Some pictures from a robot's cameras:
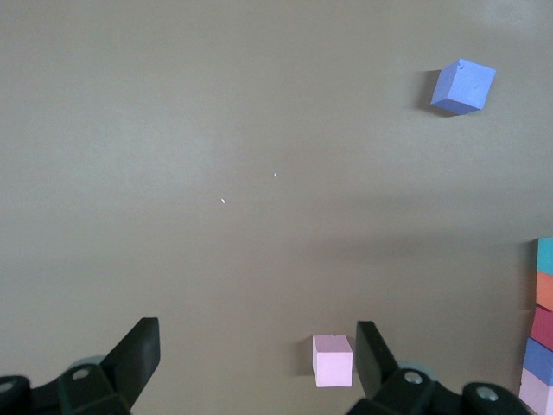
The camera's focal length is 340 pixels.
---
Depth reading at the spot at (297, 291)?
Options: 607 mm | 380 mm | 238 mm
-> 607 mm
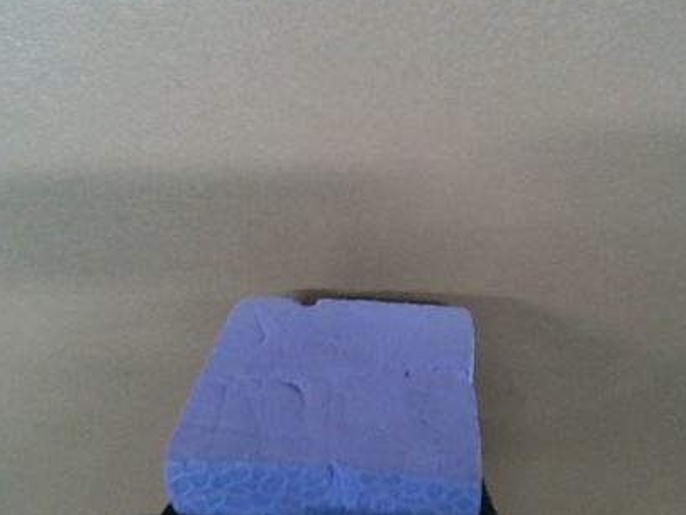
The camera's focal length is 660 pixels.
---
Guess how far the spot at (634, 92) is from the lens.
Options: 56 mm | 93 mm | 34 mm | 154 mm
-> 154 mm
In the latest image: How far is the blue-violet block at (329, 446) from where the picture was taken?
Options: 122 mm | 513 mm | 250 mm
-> 122 mm
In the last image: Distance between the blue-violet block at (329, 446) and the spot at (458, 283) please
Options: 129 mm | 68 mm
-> 68 mm
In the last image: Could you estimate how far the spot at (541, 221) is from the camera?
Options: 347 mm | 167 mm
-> 167 mm
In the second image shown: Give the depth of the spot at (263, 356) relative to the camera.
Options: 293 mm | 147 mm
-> 147 mm
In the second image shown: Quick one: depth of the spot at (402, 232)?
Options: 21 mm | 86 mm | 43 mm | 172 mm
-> 172 mm
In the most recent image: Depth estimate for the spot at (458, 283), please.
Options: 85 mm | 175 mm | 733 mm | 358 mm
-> 175 mm
